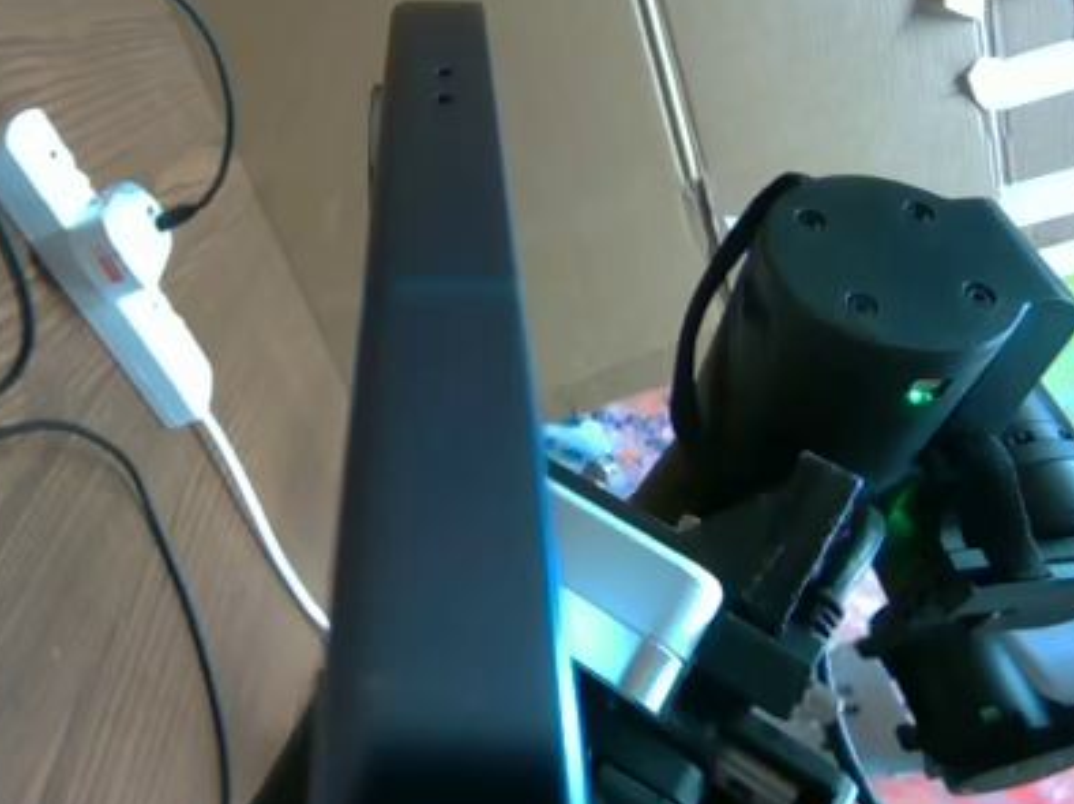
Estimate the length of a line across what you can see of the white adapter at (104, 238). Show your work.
Real span ≈ 20.0 cm
Edges: (12, 117), (211, 380)
Apparent span = sqrt((211 - 12)^2 + (380 - 117)^2) = 330 px
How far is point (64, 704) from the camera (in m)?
0.39
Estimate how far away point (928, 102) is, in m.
0.91
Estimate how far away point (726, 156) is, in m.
0.93
